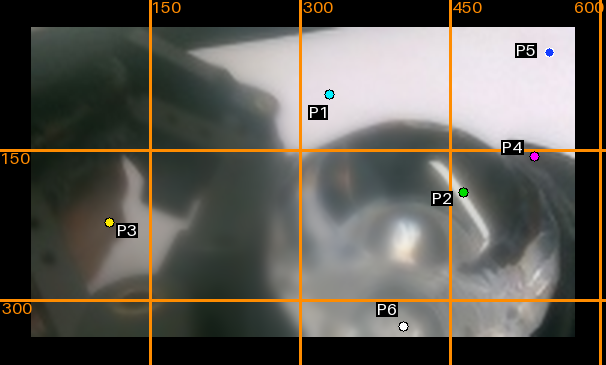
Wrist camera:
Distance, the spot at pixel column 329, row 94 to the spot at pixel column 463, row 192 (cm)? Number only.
35.4
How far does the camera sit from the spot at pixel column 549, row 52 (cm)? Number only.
48.4
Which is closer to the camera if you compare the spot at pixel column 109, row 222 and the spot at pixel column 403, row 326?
spot at pixel column 403, row 326
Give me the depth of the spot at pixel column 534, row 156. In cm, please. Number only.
9.8
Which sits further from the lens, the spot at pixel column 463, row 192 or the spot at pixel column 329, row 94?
spot at pixel column 329, row 94
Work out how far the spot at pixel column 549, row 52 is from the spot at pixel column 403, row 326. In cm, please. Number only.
46.0
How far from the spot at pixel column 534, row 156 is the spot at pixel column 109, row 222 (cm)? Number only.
15.7
